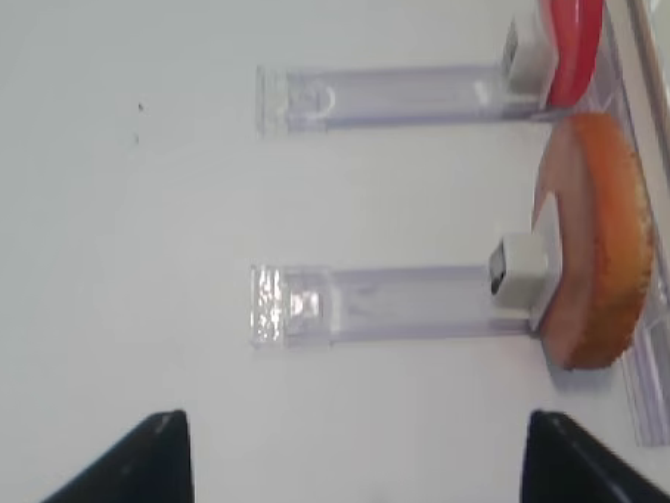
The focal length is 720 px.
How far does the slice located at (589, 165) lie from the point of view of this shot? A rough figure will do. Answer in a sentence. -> The slice lies at roughly 246 mm from the camera.
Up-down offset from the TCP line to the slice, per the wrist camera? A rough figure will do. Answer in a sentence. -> In the wrist view, the vertical jog that puts the tool tip in line with the slice is 14 mm up.
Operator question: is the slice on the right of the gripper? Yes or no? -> yes
